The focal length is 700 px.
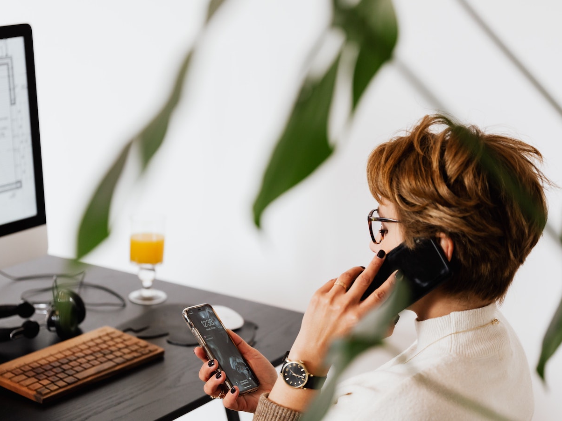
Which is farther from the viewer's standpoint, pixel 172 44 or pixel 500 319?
pixel 172 44

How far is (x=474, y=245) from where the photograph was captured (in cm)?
94

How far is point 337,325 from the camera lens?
967mm

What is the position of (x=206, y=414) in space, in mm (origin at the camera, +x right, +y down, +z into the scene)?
(-236, 642, 2215)

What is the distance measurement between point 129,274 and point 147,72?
2.76ft

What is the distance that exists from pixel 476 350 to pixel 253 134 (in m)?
1.31

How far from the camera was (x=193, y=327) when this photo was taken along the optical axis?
122 cm

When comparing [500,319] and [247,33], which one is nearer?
[500,319]

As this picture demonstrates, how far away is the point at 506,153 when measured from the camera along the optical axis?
95 centimetres

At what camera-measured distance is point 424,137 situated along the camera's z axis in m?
0.97

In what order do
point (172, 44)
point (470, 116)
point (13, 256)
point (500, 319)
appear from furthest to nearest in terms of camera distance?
point (172, 44), point (470, 116), point (13, 256), point (500, 319)

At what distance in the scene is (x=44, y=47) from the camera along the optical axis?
2499 mm

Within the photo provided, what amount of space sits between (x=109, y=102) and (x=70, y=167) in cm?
32

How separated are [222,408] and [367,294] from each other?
1.23 metres

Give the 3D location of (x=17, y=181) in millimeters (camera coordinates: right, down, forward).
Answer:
(-546, -61, 1466)

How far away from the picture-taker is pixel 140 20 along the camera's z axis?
2.28 m

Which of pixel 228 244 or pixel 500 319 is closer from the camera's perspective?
pixel 500 319

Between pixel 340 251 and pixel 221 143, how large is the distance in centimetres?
51

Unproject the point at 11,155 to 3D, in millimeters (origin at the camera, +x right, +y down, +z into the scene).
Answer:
(-549, -111, 1443)

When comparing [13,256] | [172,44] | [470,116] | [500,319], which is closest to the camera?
[500,319]

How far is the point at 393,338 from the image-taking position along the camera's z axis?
2.12 metres

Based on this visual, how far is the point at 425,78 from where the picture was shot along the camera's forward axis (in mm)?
1847

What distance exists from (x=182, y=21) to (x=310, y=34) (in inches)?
17.9
